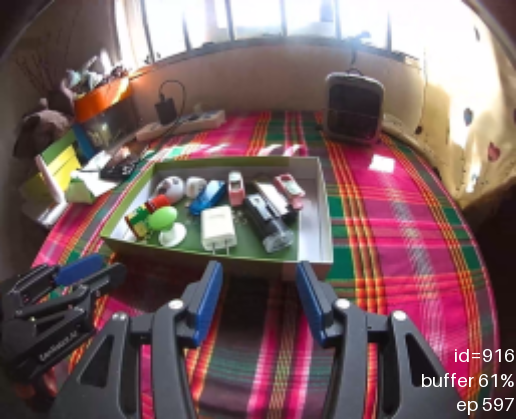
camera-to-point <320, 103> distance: 452 mm
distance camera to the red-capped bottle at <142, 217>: 198 mm
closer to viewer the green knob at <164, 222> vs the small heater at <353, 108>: the green knob
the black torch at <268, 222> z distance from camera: 184 mm
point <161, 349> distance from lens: 50 mm
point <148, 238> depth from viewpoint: 210 mm
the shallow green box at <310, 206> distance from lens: 223 mm
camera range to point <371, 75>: 352 mm
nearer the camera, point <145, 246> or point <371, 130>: point <145, 246>
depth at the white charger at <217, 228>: 186 mm
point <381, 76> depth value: 344 mm
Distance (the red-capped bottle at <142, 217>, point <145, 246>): 54 mm
